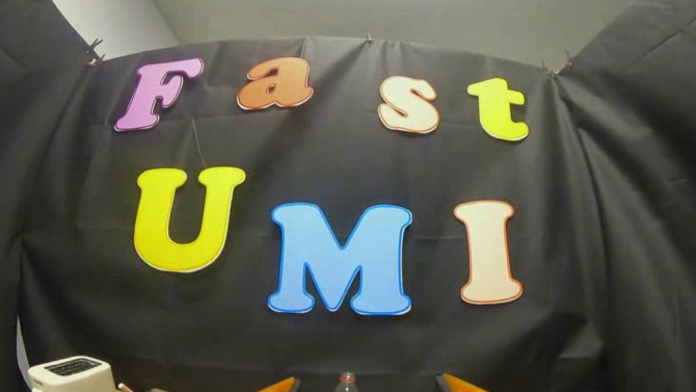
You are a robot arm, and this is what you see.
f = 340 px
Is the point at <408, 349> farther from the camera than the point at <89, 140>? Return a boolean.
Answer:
False
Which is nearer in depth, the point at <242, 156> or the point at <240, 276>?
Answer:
The point at <240, 276>.
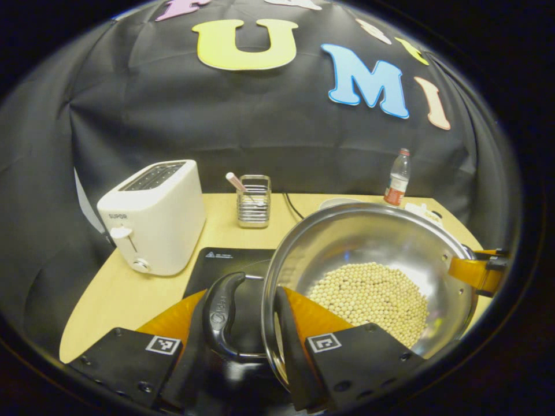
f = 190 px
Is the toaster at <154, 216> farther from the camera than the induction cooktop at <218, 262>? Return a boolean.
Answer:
False
